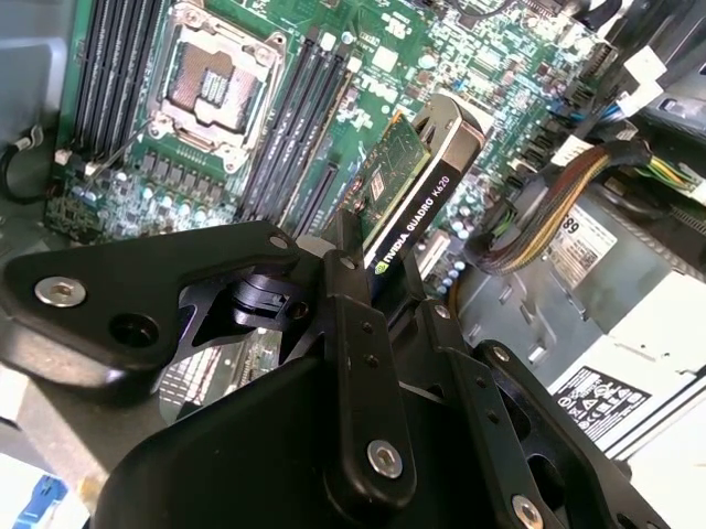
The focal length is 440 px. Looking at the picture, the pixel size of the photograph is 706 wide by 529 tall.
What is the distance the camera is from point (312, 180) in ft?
1.072

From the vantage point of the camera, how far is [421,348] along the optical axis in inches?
4.41

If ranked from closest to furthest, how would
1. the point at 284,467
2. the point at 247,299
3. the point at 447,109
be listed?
the point at 284,467, the point at 247,299, the point at 447,109

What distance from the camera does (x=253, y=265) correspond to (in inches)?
3.91

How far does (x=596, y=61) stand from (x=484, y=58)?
0.074 meters

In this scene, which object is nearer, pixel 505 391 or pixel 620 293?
pixel 505 391

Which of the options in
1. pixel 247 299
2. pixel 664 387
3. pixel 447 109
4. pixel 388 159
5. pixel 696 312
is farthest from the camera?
pixel 664 387

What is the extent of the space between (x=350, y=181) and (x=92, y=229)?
0.210 metres

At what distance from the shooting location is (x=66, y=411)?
0.199 feet

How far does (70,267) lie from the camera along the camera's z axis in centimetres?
7.1

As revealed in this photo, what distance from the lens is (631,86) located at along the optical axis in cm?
24.4

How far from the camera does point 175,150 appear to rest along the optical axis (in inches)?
12.39

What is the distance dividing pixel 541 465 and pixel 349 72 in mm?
263

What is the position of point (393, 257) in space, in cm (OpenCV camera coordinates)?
(1.3, -0.2, 13.7)

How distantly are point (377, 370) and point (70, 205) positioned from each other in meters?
0.346

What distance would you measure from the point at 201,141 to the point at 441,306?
0.805 feet

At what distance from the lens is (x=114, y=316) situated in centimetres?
6.7

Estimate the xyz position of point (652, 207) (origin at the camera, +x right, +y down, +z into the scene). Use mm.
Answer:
(183, -34, 262)

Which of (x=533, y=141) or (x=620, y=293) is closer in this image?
(x=620, y=293)

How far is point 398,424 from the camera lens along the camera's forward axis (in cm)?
7.2

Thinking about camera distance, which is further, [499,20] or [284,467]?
[499,20]

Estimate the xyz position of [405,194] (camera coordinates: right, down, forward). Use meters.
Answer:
(0.016, -0.020, 0.127)

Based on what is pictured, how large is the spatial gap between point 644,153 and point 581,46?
0.087 meters
